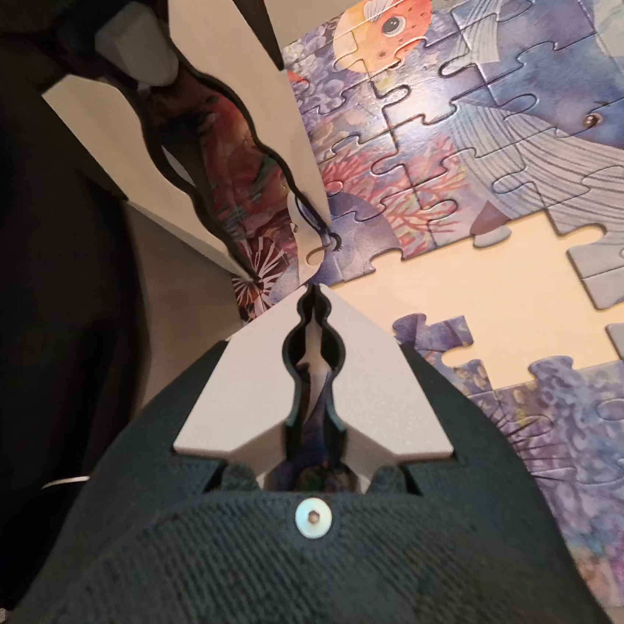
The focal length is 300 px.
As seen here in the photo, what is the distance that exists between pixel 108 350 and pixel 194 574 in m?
0.16

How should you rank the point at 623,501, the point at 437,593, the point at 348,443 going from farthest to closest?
the point at 623,501 → the point at 348,443 → the point at 437,593

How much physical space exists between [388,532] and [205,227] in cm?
12.9

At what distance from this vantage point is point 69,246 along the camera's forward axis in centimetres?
17.4

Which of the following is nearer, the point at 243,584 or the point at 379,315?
the point at 243,584

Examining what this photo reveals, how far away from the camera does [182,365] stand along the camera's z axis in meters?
0.18

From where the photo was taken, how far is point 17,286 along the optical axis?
0.16 metres

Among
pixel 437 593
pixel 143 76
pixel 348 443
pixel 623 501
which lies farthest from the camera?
pixel 143 76

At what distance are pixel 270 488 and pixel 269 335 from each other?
0.10m

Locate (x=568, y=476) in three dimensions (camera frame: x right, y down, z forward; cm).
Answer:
(10.2, 6.5, 11.6)

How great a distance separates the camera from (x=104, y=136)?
11.5 centimetres

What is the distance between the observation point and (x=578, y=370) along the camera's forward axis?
0.12 metres

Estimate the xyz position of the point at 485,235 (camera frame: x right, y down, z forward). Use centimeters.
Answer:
(8.0, -3.5, 13.6)

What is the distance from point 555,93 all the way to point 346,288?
0.423 feet

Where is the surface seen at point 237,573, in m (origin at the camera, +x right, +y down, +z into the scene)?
(-0.011, 0.038, 0.044)

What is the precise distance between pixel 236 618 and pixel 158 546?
0.02m

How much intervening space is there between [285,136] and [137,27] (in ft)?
0.24

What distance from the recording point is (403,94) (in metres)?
0.16

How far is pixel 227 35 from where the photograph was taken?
0.348 ft

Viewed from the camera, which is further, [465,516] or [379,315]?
[379,315]

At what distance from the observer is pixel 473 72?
0.479 ft

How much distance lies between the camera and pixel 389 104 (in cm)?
15.7

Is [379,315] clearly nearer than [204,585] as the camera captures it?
No
